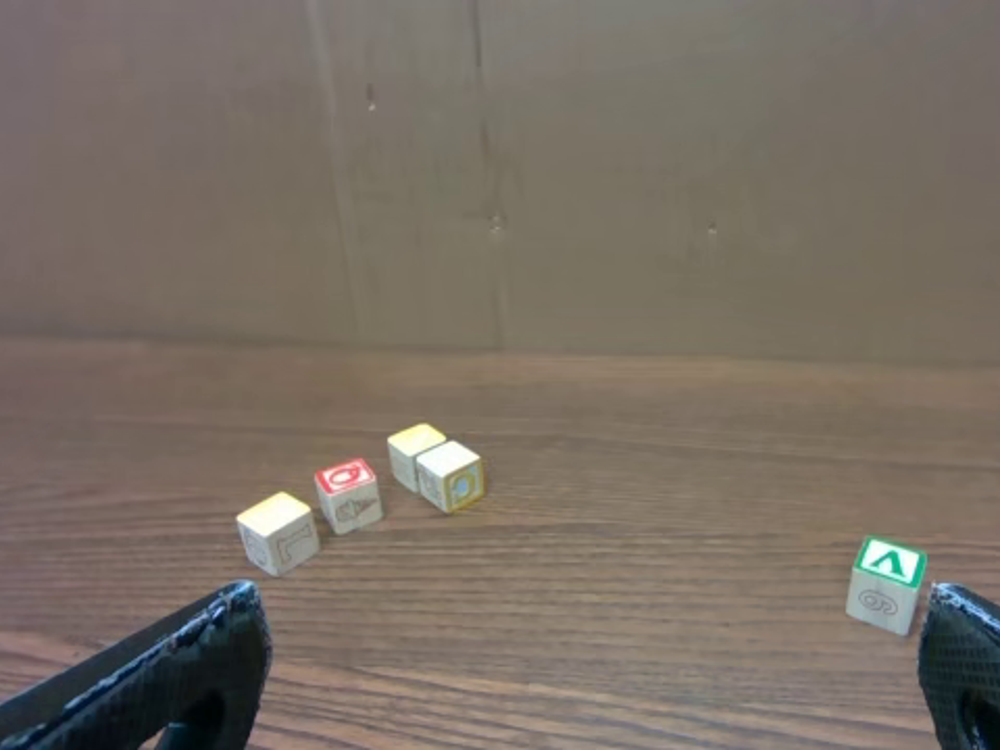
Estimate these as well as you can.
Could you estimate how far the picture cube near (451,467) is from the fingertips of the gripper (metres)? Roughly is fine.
0.34

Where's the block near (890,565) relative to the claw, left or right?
right

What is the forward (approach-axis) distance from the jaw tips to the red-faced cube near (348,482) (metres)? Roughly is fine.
0.27

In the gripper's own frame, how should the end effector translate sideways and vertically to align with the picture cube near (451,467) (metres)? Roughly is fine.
left 0.09 and down 0.16

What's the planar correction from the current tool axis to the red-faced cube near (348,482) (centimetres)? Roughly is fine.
left 15 and down 16

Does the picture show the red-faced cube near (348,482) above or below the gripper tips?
above

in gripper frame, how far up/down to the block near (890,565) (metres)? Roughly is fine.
down 0.15

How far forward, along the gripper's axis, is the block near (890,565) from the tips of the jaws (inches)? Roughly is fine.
7

